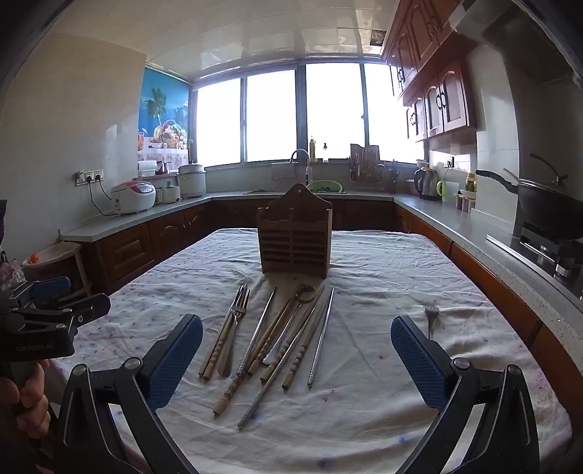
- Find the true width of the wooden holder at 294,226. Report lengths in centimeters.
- about 15.1 cm
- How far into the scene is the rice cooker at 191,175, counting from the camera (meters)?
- about 1.752 m
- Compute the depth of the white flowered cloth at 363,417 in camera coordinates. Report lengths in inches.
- about 6.5 in
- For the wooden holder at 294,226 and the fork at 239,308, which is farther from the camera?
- the wooden holder
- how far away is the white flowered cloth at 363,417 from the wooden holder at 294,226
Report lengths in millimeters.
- about 352 mm
